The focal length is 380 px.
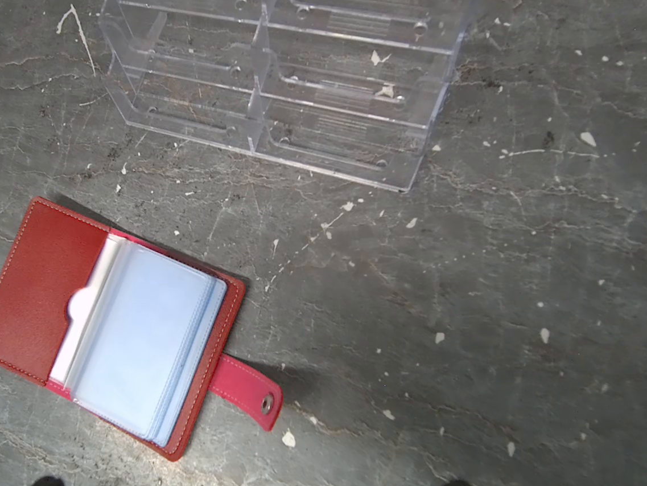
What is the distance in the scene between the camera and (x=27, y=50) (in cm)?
28.1

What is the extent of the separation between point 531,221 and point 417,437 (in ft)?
0.41

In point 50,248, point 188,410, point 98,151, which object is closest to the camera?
point 188,410

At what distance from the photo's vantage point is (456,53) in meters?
0.26

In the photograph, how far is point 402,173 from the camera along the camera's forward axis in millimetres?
244

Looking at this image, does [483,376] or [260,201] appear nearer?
[483,376]

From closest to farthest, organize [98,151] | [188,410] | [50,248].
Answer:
[188,410] < [50,248] < [98,151]

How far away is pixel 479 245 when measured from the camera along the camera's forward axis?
232 millimetres

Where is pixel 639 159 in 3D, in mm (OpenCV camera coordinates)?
(163, -39, 242)

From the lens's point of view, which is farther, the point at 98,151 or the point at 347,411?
the point at 98,151

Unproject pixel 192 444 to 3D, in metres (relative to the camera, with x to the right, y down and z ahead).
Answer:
(-0.076, 0.110, 0.205)

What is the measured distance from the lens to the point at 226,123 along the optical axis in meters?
0.26

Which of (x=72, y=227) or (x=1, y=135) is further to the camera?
(x=1, y=135)

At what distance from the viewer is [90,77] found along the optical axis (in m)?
0.27

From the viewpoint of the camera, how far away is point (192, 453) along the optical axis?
0.20 m

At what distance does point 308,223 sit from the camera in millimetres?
238

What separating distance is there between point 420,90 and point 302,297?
14.0 centimetres

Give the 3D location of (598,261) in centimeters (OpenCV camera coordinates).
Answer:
(13.9, 1.1, 22.8)

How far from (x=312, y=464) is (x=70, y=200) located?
0.23 metres

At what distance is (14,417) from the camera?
0.685 feet

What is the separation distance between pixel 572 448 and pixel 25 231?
33.7 centimetres

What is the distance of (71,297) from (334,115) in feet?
0.66

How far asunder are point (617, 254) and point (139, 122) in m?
0.29
